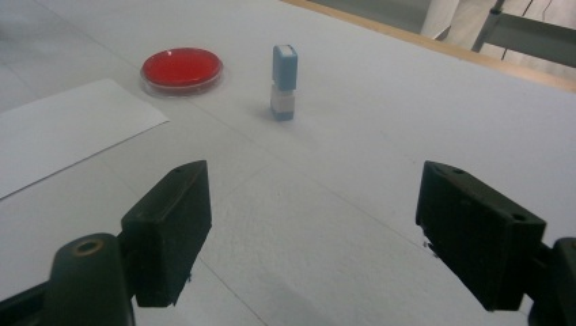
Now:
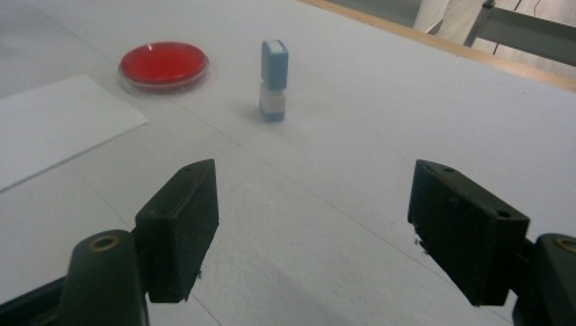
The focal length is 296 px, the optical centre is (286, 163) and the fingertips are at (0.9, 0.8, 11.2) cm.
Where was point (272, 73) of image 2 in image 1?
[282, 75]
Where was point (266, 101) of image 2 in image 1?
[277, 101]
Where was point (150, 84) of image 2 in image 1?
[169, 86]
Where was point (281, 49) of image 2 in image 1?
[291, 53]
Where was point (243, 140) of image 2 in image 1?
[255, 137]
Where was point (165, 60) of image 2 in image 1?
[182, 64]
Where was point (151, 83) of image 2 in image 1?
[170, 85]
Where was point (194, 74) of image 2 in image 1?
[210, 76]
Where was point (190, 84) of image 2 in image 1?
[206, 86]
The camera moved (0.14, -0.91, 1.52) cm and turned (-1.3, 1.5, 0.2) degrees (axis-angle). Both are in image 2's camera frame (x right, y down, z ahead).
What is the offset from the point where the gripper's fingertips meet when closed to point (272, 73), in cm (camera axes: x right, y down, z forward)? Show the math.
In image 1: (282, 75)
Lens distortion: small
Without the rotation = (282, 75) rotated by (1.3, -1.5, -0.2) degrees = (274, 68)
Disparity in y = 68 - 73 = -5 px, too small to triangulate
Depth by eye ≈ 21.2 cm
Right of the camera = (x - centre x) · depth / focal length = (272 - 286) · 21.2 / 296 = -1.0 cm
Down from the camera = (y - centre y) · depth / focal length = (73 - 163) · 21.2 / 296 = -6.4 cm
From the fingertips = (right, down, depth) - fingertips = (-1.0, -6.4, 21.2) - (0.9, 0.8, 11.2) = (-1.9, -7.2, 10.0) cm
Would closing now pinch that exact spot? no
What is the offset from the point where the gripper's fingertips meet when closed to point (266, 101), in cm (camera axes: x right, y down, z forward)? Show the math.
In image 1: (277, 101)
Lens distortion: small
Without the rotation = (277, 101) rotated by (1.3, -1.5, -0.2) degrees = (269, 94)
Disparity in y = 94 - 101 = -7 px, too small to triangulate
Depth by eye ≈ 23.1 cm
Right of the camera = (x - centre x) · depth / focal length = (266 - 286) · 23.1 / 296 = -1.6 cm
Down from the camera = (y - centre y) · depth / focal length = (101 - 163) · 23.1 / 296 = -4.8 cm
From the fingertips = (right, down, depth) - fingertips = (-1.6, -4.8, 23.1) - (0.9, 0.8, 11.2) = (-2.5, -5.6, 11.9) cm
Would closing now pinch that exact spot? no
